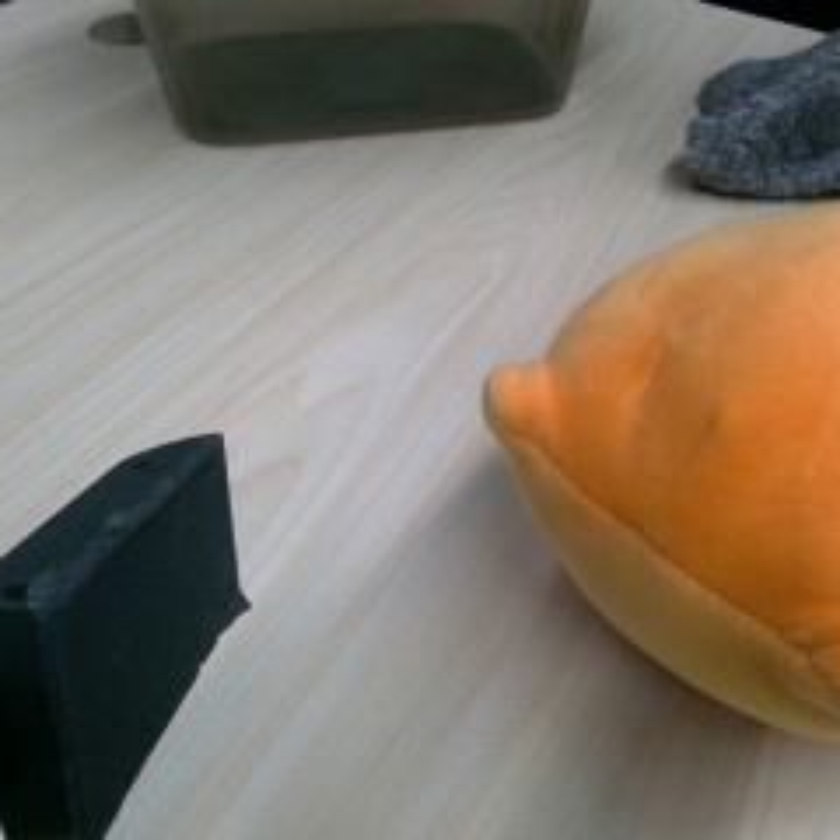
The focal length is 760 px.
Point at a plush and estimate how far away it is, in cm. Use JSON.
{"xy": [838, 327], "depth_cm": 14.2}
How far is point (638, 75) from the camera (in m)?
0.428
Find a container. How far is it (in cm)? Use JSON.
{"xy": [281, 68], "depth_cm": 33.4}
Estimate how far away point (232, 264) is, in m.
0.298
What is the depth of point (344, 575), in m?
0.212
